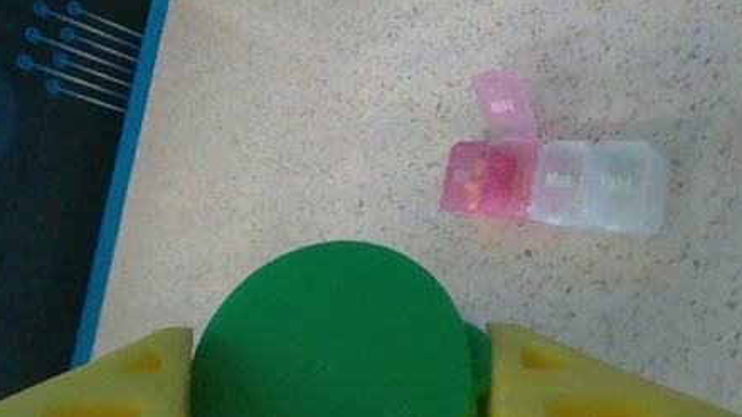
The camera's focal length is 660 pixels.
The distance from the camera to the green cap @ 342,370 is 8.0 cm.
The side-to-side move that centers the gripper on the pink lid @ 500,91 is 8.2 cm to the right.
The gripper's remaining advance to be level with the pink lid @ 500,91 is 23.6 cm.
